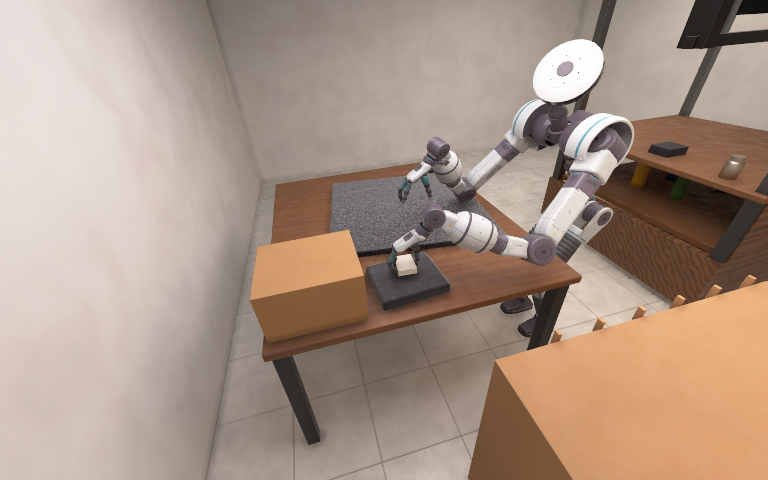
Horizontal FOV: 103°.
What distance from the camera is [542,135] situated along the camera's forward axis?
1419mm

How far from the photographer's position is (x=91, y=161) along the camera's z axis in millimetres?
1080

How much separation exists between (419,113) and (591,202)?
3.318m

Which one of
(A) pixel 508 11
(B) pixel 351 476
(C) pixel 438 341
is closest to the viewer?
(B) pixel 351 476

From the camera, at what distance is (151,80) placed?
1653 millimetres

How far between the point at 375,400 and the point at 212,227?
156.5cm

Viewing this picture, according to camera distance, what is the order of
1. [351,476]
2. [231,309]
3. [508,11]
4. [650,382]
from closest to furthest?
[650,382] → [351,476] → [231,309] → [508,11]

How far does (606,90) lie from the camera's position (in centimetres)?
414.9

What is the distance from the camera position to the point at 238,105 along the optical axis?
3.789 m

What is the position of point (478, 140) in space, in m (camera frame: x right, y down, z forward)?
(1.510, -1.590, 4.885)

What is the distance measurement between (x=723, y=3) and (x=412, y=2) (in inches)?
119.65

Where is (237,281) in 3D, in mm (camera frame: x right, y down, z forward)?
(-1168, 331, 2438)

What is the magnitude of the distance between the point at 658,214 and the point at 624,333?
1.784 meters

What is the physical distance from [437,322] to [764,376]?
1447 millimetres

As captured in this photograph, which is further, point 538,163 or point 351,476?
point 538,163

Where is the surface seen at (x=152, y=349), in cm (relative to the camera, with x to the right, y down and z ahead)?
(-91.7, 43.4, 121.2)

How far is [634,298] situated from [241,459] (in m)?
2.625

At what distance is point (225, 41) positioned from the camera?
3433 mm

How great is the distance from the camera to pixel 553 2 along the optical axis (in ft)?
13.436

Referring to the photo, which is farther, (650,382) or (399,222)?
(399,222)

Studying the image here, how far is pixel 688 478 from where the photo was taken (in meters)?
0.631

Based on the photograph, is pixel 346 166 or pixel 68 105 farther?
pixel 346 166

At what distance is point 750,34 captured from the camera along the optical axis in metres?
1.741
